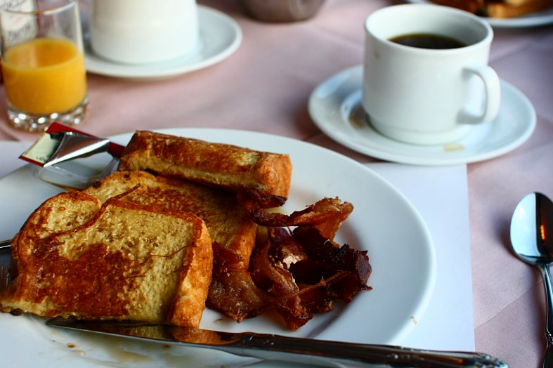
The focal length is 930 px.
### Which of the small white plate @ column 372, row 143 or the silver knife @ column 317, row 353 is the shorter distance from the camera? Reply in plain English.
Comparing the small white plate @ column 372, row 143 with the silver knife @ column 317, row 353, the nearer to the camera is the silver knife.

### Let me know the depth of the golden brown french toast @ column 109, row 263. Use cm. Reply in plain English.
From where the picture was taken, the golden brown french toast @ column 109, row 263 is about 45.6cm away.

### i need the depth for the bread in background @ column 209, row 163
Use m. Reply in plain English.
Measured from the camera, the bread in background @ column 209, row 163 is 0.517m away.

